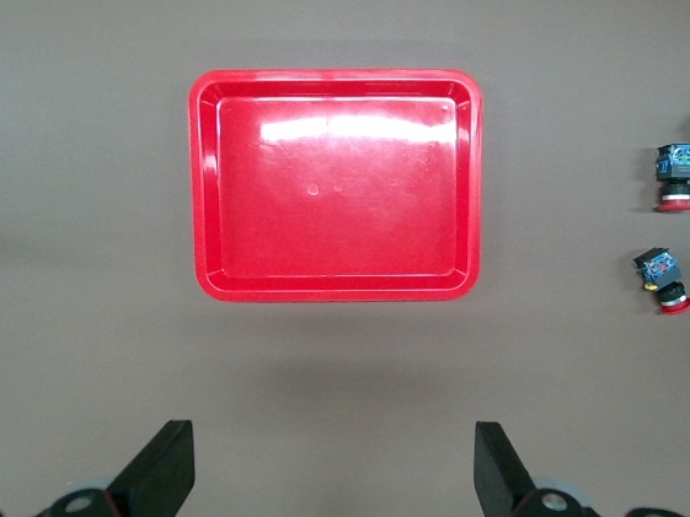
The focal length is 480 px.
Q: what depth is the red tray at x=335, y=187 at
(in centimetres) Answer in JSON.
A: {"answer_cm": 58.4}
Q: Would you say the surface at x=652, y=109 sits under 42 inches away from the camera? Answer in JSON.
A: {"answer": true}
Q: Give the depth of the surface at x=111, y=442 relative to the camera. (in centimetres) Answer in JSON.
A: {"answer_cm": 64.5}
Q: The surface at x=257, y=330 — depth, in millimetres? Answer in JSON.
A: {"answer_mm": 616}
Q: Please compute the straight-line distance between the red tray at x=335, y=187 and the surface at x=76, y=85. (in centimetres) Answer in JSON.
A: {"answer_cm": 33.1}
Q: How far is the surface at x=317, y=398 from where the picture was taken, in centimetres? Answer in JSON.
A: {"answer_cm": 62.8}
